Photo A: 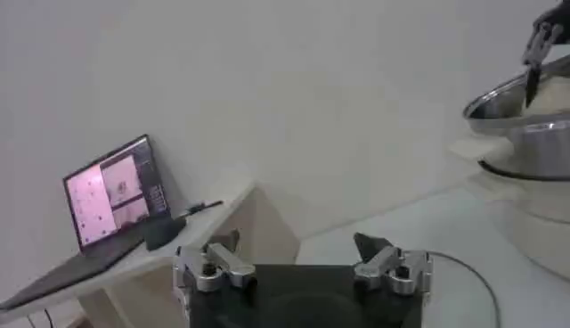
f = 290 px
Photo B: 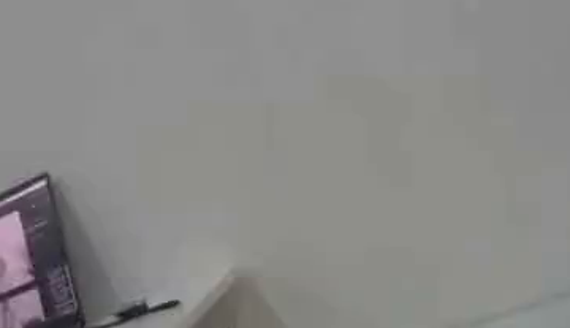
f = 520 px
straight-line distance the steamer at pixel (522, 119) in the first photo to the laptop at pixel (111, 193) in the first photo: 96 cm
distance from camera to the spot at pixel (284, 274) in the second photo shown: 78 cm
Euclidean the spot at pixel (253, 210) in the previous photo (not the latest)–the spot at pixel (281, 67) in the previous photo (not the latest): 39 cm
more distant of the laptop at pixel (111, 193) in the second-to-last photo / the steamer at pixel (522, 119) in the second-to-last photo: the laptop
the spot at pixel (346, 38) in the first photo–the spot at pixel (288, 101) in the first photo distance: 20 cm
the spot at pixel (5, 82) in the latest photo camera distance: 86 cm
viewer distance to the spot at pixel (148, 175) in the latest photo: 81 cm
